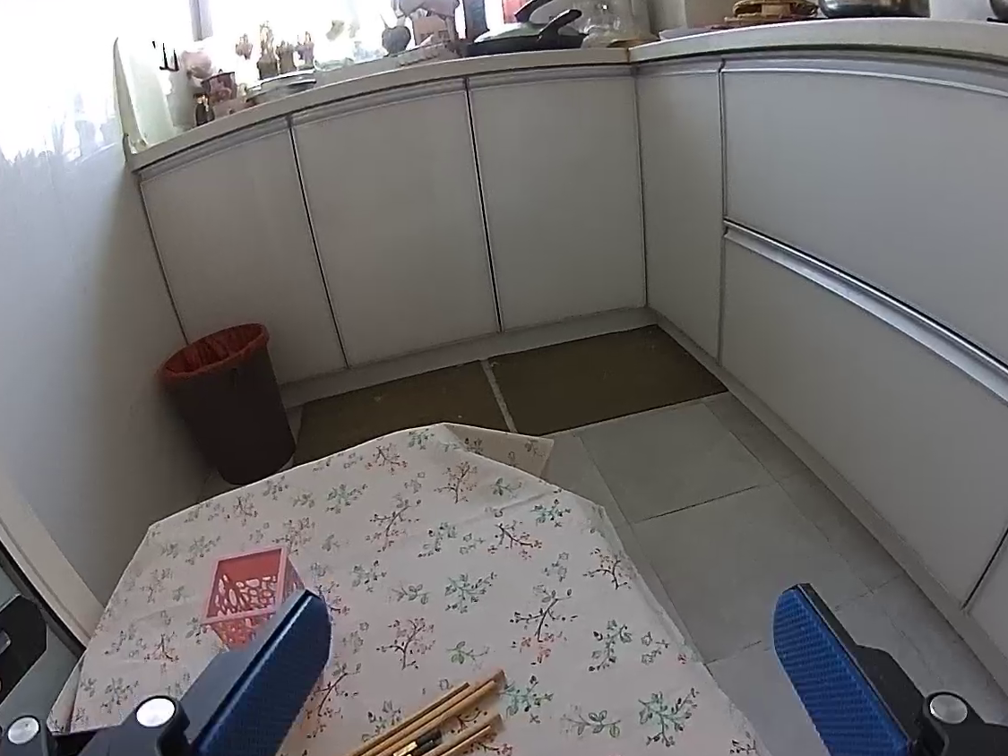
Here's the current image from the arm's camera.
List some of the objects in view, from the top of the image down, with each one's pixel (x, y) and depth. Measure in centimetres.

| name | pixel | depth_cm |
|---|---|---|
| brown floor mat | [574, 383] | 131.4 |
| brown trash can | [223, 384] | 97.6 |
| brown floor mat | [463, 394] | 132.6 |
| pink plastic basket | [245, 590] | 43.1 |

